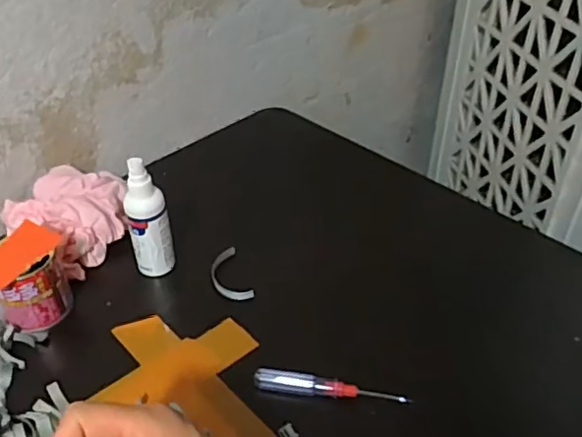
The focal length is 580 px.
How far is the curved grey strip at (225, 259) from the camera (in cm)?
58.3
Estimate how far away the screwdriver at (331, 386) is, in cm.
46.6
